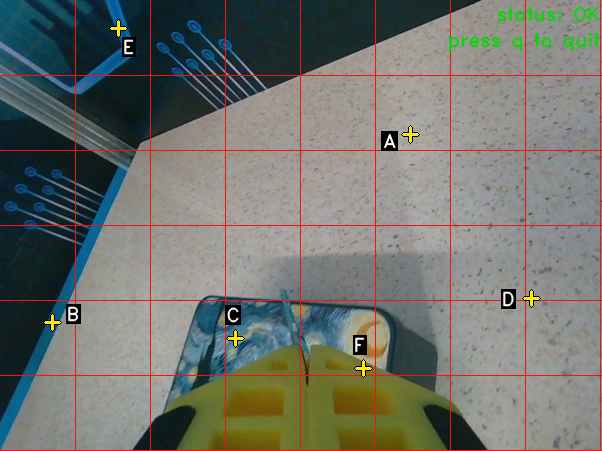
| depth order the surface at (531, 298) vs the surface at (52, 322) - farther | surface at (52, 322) |
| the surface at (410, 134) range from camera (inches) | 13.5 |
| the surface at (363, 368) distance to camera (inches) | 3.1 |
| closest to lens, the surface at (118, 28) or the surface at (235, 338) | surface at (235, 338) |
